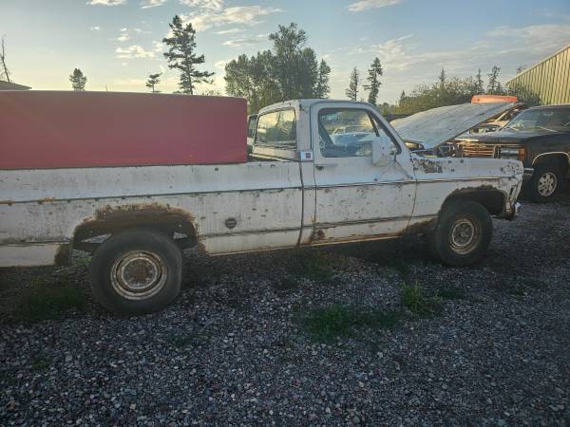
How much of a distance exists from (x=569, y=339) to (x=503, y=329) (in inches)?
20.4

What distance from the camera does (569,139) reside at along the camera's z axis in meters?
8.30

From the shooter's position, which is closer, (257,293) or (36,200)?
(36,200)

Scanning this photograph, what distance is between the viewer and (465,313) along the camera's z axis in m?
3.66

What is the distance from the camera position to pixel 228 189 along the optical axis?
3615 mm

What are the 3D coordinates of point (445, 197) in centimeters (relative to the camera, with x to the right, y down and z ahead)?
(195, -19, 452)

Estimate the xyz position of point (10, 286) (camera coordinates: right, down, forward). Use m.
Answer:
(-3.09, 0.82, 4.18)

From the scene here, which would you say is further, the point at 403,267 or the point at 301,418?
the point at 403,267

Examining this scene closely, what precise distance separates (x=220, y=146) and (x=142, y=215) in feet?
3.21

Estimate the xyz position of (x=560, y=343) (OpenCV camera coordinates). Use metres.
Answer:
(2.37, 1.11, 3.18)

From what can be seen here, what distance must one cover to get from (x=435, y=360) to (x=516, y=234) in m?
4.24

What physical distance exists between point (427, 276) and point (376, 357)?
1849 millimetres

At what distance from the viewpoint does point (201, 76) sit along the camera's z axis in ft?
184

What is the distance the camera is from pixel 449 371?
2.83 metres

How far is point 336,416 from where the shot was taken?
2.40 meters

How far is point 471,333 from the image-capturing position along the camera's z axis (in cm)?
333

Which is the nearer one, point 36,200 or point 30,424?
point 30,424

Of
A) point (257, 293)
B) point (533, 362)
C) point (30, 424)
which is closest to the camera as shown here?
point (30, 424)

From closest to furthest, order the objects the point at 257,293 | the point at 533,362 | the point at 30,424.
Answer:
the point at 30,424
the point at 533,362
the point at 257,293

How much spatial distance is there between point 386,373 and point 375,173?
85.8 inches

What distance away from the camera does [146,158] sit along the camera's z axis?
3.37m

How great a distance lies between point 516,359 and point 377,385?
1.22 meters

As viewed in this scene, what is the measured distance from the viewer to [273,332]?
3320 mm
